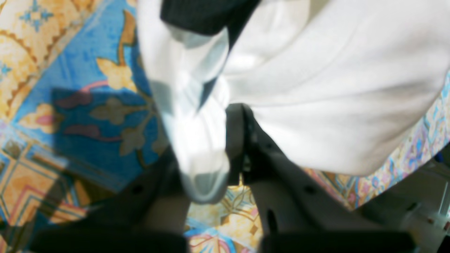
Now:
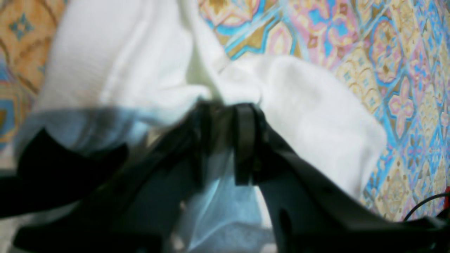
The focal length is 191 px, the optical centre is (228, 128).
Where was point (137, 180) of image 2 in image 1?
on the gripper
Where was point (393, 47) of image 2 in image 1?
out of view
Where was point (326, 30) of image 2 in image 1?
out of view
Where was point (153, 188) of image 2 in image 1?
on the gripper
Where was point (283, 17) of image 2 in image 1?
out of view
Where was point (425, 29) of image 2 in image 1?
out of view
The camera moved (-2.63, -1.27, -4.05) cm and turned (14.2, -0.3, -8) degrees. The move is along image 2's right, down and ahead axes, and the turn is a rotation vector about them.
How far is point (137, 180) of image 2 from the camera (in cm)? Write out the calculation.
Match in image 1: it moves with the camera, so can't triangulate
Depth ≈ 6.4 cm
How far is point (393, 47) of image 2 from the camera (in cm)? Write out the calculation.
Match in image 1: out of view, so can't triangulate
Depth ≈ 26.0 cm
